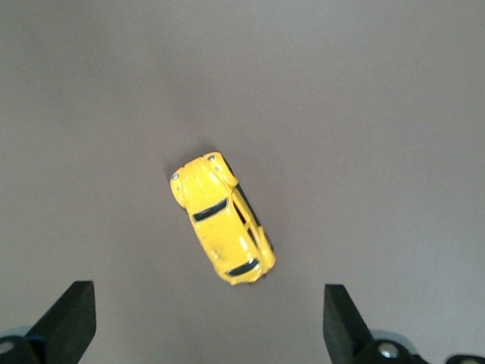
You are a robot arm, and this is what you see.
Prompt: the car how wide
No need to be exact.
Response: Roughly 2 inches

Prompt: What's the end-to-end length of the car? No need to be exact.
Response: Roughly 4 inches

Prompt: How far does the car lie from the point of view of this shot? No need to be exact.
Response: Roughly 11 inches

